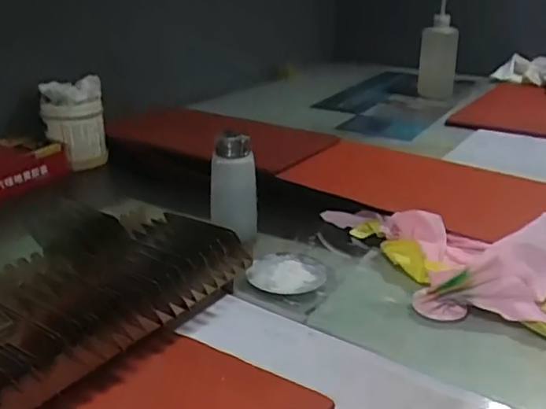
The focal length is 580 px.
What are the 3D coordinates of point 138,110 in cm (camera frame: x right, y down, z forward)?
(-24.9, -17.3, 106.7)

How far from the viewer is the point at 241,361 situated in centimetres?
46.9

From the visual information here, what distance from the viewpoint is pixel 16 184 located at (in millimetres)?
844

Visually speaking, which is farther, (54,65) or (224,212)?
(54,65)

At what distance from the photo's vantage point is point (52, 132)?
0.935 m

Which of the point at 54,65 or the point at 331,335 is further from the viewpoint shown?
the point at 54,65

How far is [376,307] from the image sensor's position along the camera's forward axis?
1.855 feet

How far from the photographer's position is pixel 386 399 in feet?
1.435

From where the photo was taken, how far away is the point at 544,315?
524mm

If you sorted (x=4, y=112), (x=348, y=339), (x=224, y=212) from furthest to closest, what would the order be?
1. (x=4, y=112)
2. (x=224, y=212)
3. (x=348, y=339)

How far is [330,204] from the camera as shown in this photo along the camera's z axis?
74.8cm

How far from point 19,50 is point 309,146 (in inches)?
20.25

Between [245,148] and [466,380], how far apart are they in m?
0.341

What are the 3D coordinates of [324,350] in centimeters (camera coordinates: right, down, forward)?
(4.4, 12.5, 49.3)

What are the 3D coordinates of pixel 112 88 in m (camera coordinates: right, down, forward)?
(-0.289, -0.209, 1.039)

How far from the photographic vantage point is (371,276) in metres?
0.617

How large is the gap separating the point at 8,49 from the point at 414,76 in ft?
3.289

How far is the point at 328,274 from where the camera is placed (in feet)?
2.034

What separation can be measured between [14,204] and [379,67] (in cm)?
126.9

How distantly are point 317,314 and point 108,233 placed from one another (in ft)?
0.698

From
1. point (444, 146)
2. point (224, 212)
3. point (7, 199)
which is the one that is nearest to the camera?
point (224, 212)

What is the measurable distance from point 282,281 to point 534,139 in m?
0.551

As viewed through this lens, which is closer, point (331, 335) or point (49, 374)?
point (49, 374)
